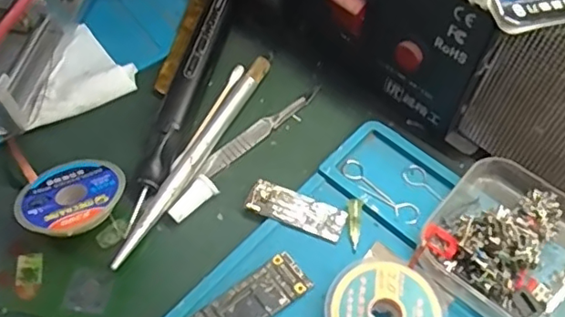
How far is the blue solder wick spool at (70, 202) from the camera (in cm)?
24.7
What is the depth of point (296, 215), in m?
0.250
